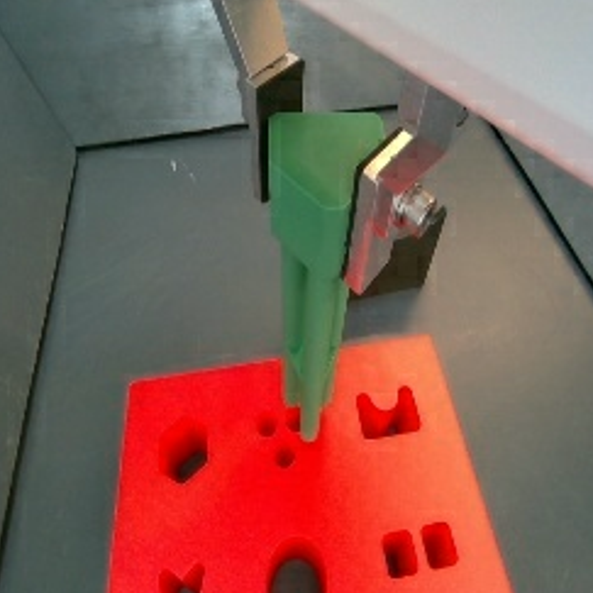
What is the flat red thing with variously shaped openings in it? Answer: It is a board with shaped holes for fitting matching pieces into.
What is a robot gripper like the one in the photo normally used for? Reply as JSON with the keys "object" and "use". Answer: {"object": "robot gripper", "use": "grasping, holding and moving objects"}
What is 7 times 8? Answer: 7 times 8 is 56.
how far pixel (167, 203) from the red block at (233, 496)
In cm, please. Answer: Roughly 28.4 centimeters in a straight line.
Find the distance between the red block at (233, 496) and the camera. In cm, please. Answer: Around 24.0 centimeters.
Pixel (367, 447) — depth (cm)? Answer: It's roughly 25.6 centimeters from the lens.
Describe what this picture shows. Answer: A gripper holds a green piece with long prongs above a red board with shaped holes, on a dark grey surface.
